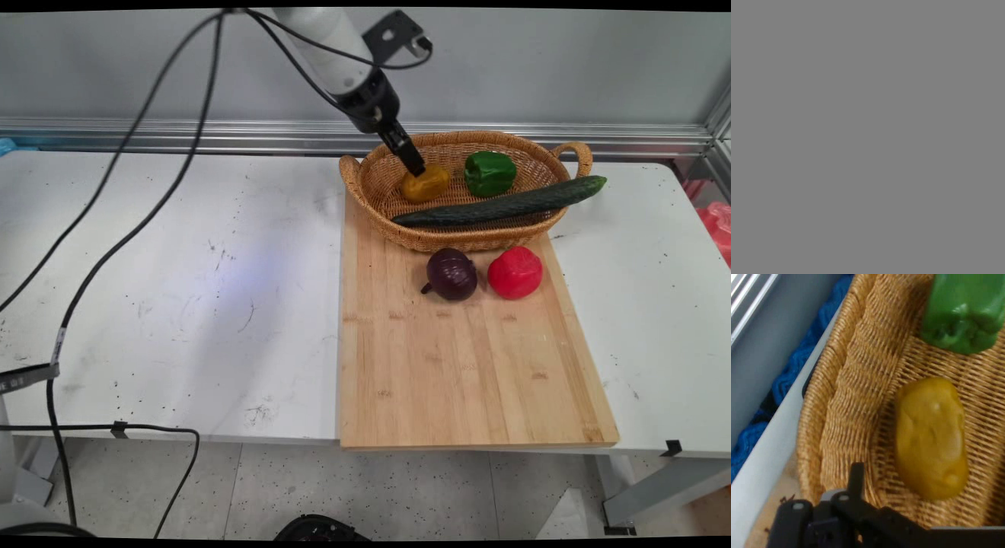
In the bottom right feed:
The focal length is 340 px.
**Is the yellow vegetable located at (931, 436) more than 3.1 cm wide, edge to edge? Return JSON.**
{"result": true}

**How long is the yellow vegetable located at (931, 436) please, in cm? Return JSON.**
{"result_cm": 9.3}

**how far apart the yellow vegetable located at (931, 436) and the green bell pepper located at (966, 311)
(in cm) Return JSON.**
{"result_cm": 10.0}

